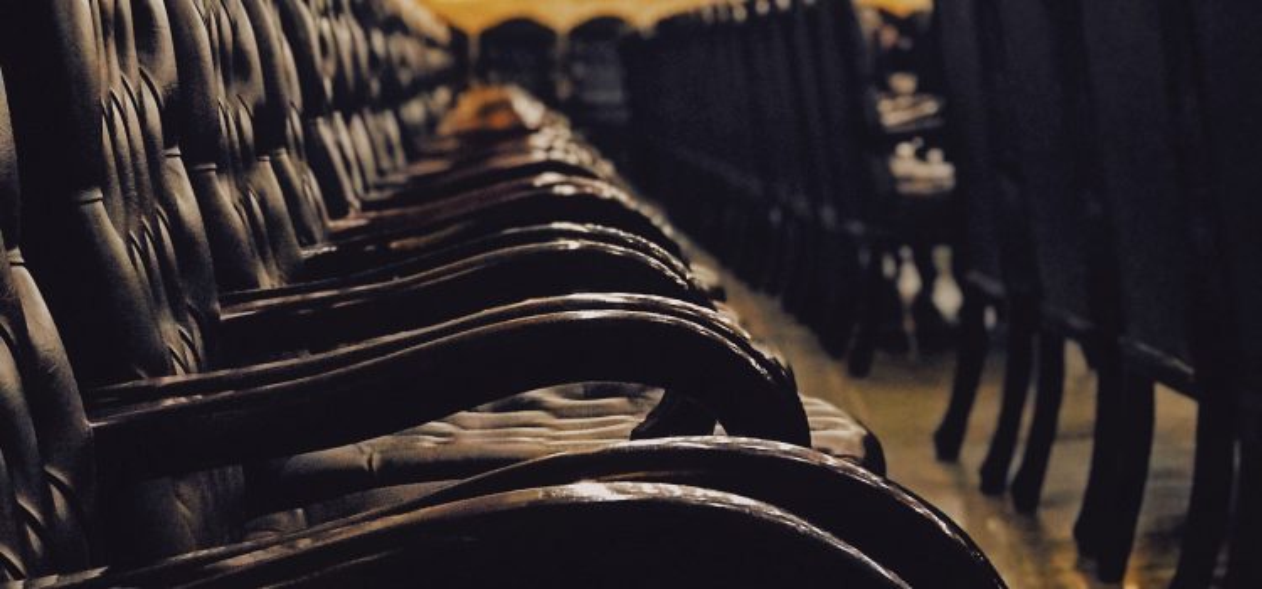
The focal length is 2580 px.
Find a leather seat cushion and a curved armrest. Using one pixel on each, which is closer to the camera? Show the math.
Leather seat cushion: at (498, 450), depth ≈ 196.3 cm
Curved armrest: at (453, 391), depth ≈ 160.2 cm
Comparison: 160.2 < 196.3
Answer: curved armrest
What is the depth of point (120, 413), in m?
1.612
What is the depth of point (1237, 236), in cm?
223.9
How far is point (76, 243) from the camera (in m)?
1.630
